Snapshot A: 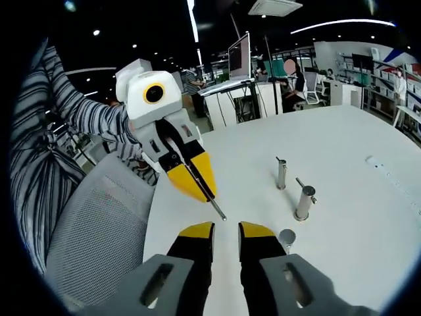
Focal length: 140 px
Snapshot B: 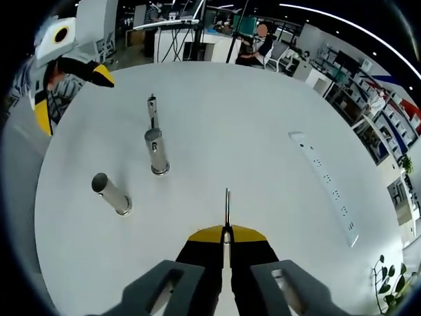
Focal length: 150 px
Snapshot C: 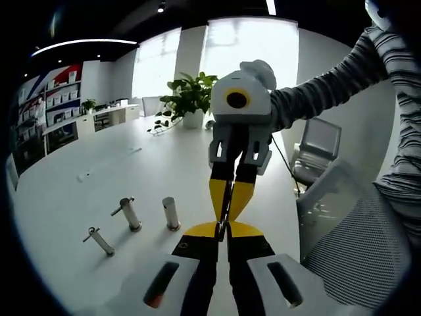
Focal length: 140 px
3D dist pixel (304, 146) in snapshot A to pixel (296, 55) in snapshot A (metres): 5.499
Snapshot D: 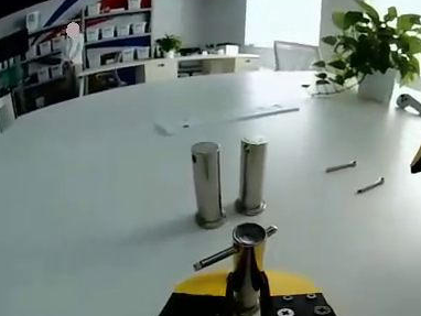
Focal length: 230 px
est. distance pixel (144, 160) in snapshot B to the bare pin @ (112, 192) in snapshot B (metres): 0.091
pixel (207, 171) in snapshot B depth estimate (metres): 0.206
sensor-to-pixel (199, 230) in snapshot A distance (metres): 0.094
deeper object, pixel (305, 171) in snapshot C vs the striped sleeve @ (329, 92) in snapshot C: pixel (305, 171) in snapshot C
